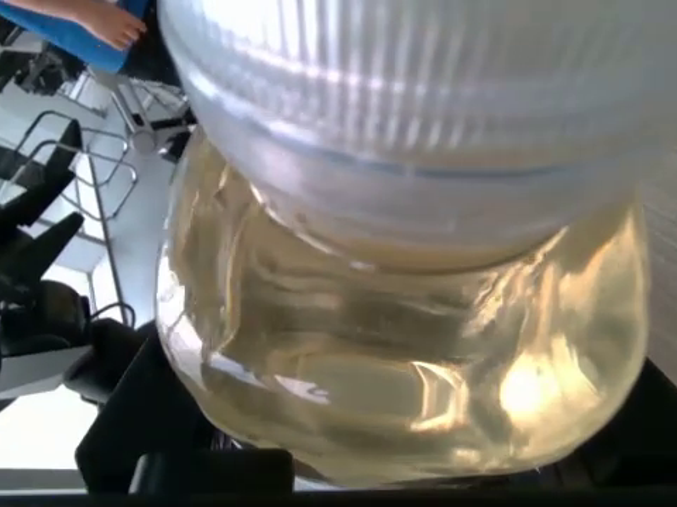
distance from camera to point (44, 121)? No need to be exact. It's 317cm away.
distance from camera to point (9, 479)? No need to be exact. It's 152cm away.
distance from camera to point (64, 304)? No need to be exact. It's 46cm away.
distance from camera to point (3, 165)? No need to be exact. It's 304cm away.
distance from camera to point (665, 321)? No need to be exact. It's 29cm away.
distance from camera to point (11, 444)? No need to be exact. It's 163cm away.
